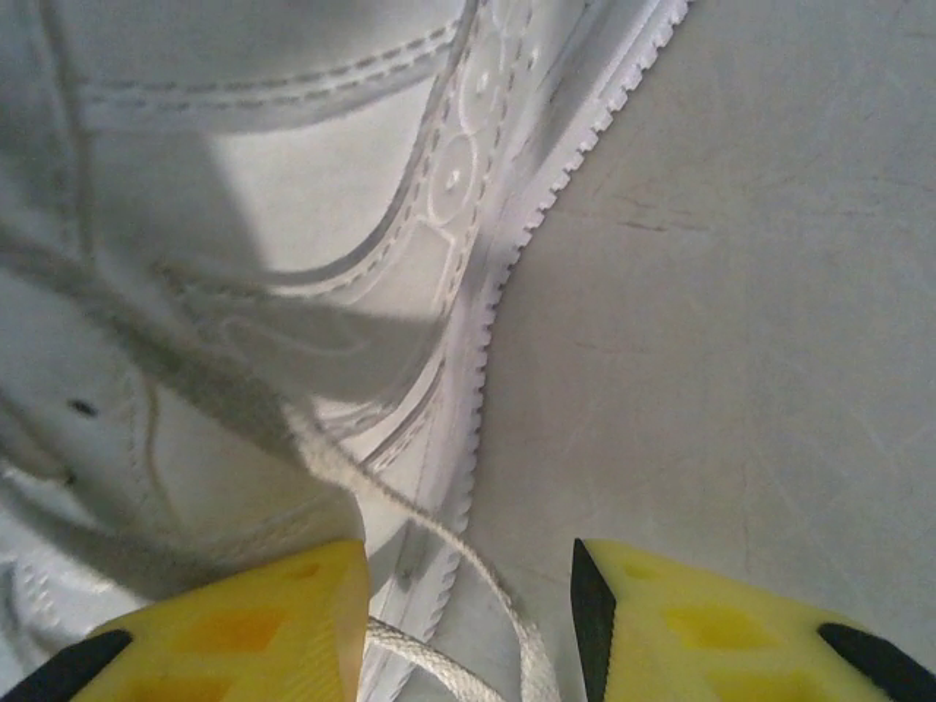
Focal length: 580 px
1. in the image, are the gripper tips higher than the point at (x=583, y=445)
No.
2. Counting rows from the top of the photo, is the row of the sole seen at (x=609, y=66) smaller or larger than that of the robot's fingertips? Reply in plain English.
The row number is smaller for the sole seen at (x=609, y=66).
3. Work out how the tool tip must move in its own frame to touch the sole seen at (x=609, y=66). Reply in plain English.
2.9 cm right, 7.3 cm up and 6.5 cm forward to get there.
